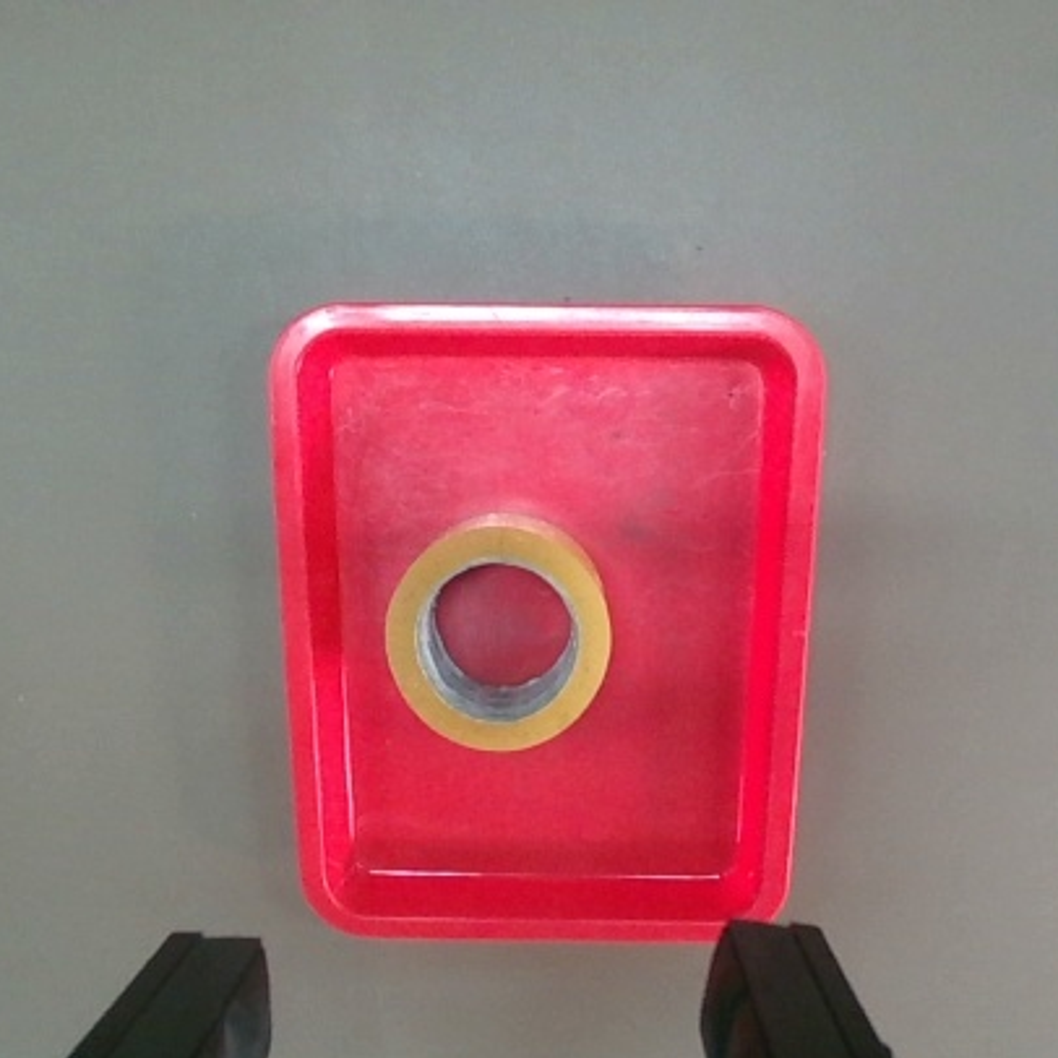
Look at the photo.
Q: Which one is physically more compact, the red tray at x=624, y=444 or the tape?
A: the tape
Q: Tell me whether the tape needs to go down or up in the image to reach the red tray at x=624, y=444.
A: up
